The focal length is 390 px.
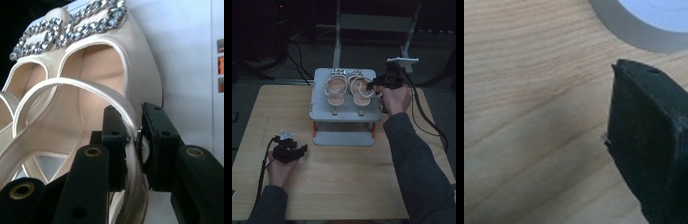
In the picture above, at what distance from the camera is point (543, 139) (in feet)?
0.375

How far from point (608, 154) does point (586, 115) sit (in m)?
0.013

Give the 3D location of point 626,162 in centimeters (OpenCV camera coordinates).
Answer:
(1.1, 1.1, 9.5)

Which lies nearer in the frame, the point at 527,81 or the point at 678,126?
the point at 678,126

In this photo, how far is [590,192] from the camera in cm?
11.3

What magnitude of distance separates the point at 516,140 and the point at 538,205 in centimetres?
1.9

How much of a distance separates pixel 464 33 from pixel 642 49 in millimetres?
61

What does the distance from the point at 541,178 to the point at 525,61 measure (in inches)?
1.45

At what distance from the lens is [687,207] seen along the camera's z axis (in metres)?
0.080

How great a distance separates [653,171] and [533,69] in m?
0.055

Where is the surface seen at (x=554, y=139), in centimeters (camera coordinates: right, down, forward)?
(-0.7, 0.8, 11.6)

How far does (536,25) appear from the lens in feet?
0.425

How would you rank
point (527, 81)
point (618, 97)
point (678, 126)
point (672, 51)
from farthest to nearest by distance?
1. point (672, 51)
2. point (527, 81)
3. point (618, 97)
4. point (678, 126)

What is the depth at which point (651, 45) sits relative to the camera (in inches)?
5.46

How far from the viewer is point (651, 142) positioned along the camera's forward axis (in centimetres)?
8.3

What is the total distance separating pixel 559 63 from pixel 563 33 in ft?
0.040

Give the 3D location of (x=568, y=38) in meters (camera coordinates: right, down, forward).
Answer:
(-0.003, -0.025, 0.132)

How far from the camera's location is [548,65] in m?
0.125

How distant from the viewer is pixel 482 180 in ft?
0.340

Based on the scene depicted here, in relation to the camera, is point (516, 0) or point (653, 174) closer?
point (653, 174)

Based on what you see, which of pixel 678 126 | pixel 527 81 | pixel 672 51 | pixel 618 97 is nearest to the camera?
pixel 678 126

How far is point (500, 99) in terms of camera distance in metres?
0.114

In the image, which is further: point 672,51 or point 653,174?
point 672,51
